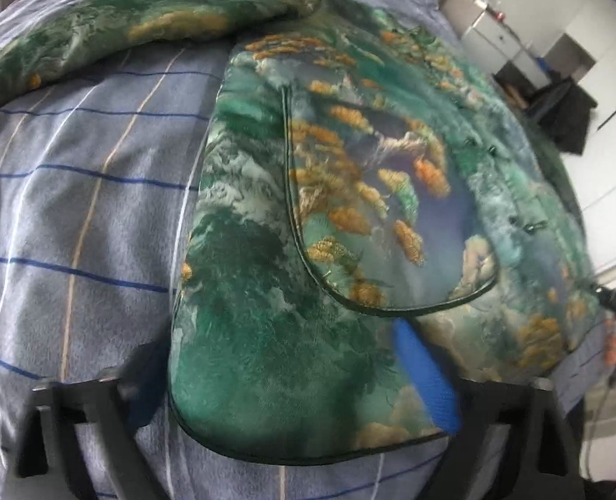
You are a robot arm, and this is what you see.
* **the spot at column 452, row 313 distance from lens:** 12.7 centimetres
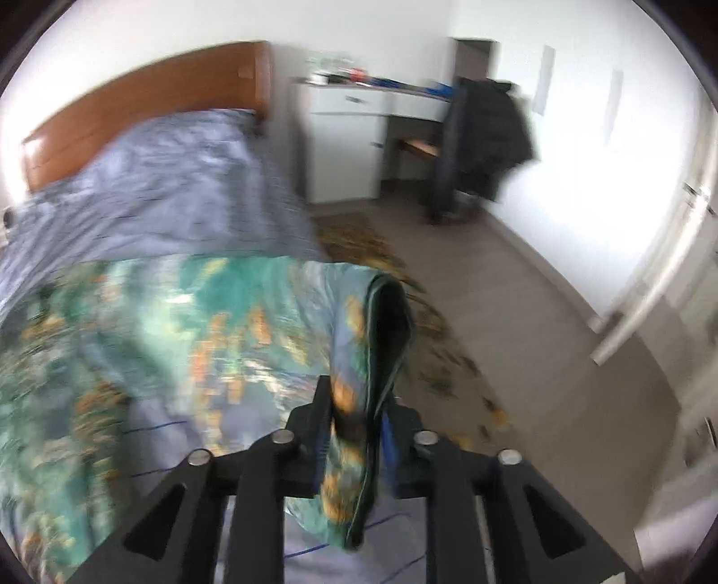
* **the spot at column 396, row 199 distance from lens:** 185.6 centimetres
